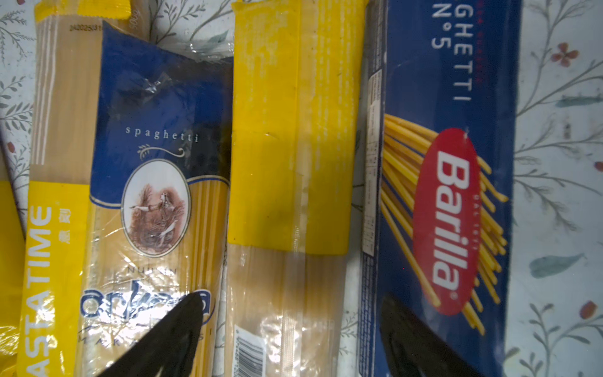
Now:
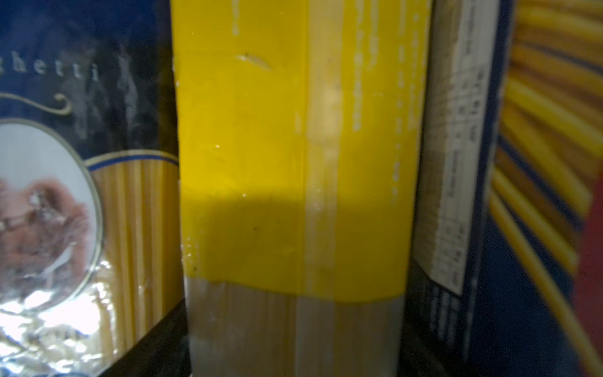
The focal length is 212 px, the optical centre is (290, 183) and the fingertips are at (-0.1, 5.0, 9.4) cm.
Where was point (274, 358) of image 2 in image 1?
[274, 285]
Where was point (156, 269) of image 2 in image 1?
[211, 240]
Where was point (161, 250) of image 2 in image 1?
[215, 229]
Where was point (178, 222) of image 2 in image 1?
[225, 213]
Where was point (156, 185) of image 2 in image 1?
[216, 193]
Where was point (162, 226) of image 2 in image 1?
[216, 217]
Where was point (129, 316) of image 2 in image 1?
[195, 266]
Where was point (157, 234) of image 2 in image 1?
[214, 221]
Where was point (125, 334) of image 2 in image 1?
[192, 277]
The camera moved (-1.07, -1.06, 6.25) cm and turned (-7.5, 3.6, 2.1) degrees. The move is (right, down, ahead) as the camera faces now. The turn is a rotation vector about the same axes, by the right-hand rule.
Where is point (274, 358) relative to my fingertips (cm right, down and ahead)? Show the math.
Match in image 1: (274, 285)
Lens distortion: small
With the camera's turn undone = (274, 285) rotated by (7.5, -3.6, -2.1) degrees = (265, 254)
Disparity in y = 254 − 358 = -104 px
Pixels from centre = 254 − 183 = 71 px
Depth = (focal length × move down − pixels from centre × move ahead) ÷ disparity = (212 × (-1.06) − 71 × 6.25) ÷ (-104) = (-224.72 − 443.75) ÷ (-104) = -668.47 ÷ (-104) = 6.4 cm
Right of the camera ≈ -0.5 cm
Down from the camera ≈ 5.0 cm
Offset = (right, down, depth) − fingertips = (-0.5, 5.0, 6.4) − (-0.1, 5.0, 9.4) = (-0.4, 0.0, -3.0) cm
Is that point where the fingertips would close? maybe
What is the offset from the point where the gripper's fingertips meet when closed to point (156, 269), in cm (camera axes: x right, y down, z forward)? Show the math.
Match in image 1: (211, 240)
Lens distortion: small
With the camera's turn undone = (211, 240) rotated by (7.5, -3.6, -2.1) degrees = (199, 215)
Disparity in y = 215 − 269 = -54 px
Pixels from centre = 215 − 183 = 32 px
Depth = (focal length × move down − pixels from centre × move ahead) ÷ disparity = (212 × (-1.06) − 32 × 6.25) ÷ (-54) = (-224.72 − 200) ÷ (-54) = -424.72 ÷ (-54) = 7.9 cm
Right of the camera ≈ -5.0 cm
Down from the camera ≈ 3.0 cm
Offset = (right, down, depth) − fingertips = (-5.0, 3.0, 7.9) − (-0.1, 5.0, 9.4) = (-4.9, -2.0, -1.5) cm
Is that point where the fingertips would close? no
